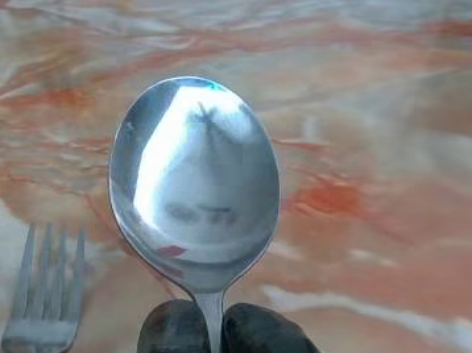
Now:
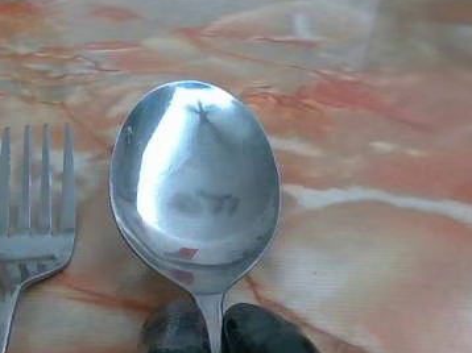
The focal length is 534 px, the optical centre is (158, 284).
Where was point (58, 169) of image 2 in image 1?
[71, 259]
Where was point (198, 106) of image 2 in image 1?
moved
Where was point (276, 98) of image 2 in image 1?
hidden
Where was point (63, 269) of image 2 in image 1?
[65, 352]
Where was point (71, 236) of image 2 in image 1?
[75, 322]
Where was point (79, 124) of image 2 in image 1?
[98, 215]
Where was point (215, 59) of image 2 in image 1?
hidden
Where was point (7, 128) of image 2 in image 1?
[37, 215]
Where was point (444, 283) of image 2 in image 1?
out of view
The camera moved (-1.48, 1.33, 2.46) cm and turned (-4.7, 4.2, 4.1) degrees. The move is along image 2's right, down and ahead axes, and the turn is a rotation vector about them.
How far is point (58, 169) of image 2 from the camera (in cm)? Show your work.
Same point in image 1: (71, 259)
Lens distortion: small
Without the rotation = (71, 259) rotated by (4.7, -4.2, -4.1) degrees = (26, 222)
Parallax in y = 222 - 169 = 53 px
Pixels from centre = 222 - 284 = -62 px
Depth = (focal length * move down - pixels from centre * move ahead) / parallax = (534 * 1.33 - (-62) * 2.46) / 53 = (710.22 - (-152.52)) / 53 = 862.74 / 53 = 16.3 cm
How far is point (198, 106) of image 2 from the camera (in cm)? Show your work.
Same point in image 1: it moved, so can't triangulate
Estimated depth ~ 13.1 cm
